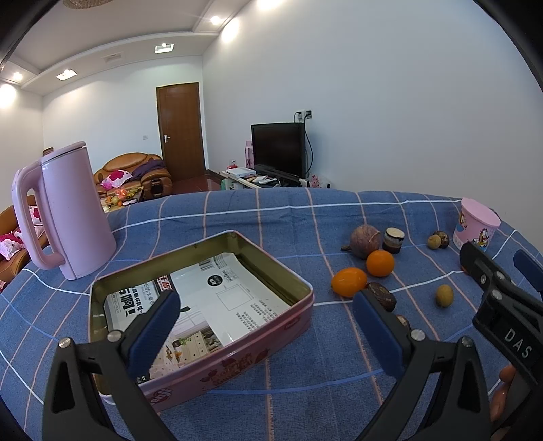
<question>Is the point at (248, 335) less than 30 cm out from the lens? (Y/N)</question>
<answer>Y.</answer>
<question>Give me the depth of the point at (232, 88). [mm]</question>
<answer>Approx. 2375 mm.</answer>
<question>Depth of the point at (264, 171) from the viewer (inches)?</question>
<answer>Approx. 77.7 in.</answer>
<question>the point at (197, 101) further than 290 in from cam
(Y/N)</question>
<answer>N.</answer>
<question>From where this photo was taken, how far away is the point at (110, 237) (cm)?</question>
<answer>Approx. 31.5 cm.</answer>
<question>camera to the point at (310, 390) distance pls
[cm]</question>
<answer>Approx. 12.7 cm.</answer>
